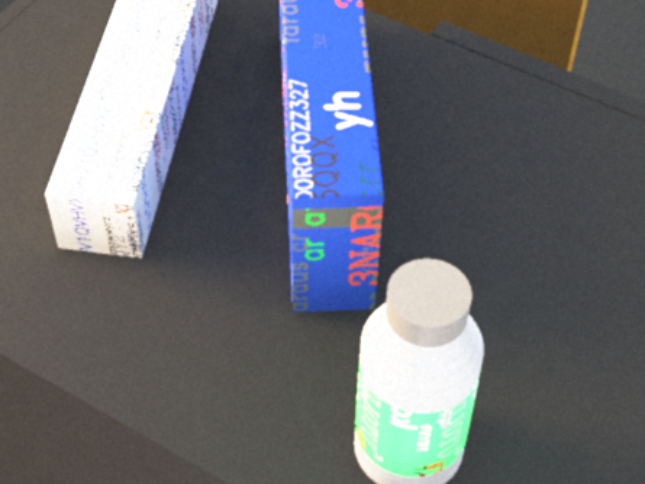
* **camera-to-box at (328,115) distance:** 53.7 cm
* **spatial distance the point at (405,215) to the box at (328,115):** 9.2 cm
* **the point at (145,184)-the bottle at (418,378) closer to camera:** The bottle at (418,378)
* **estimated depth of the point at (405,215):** 61.0 cm
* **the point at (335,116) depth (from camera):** 53.7 cm
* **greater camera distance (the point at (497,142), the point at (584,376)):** The point at (497,142)
